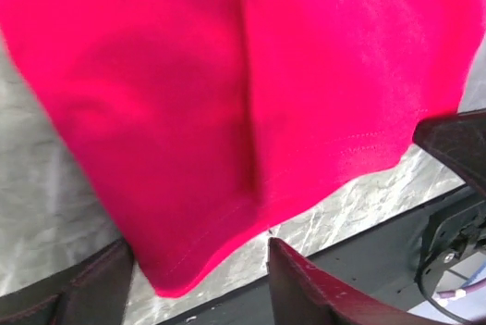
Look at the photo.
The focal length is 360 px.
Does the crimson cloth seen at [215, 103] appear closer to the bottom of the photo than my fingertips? no
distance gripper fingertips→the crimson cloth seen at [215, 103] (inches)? 2.2
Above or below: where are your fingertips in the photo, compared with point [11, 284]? above
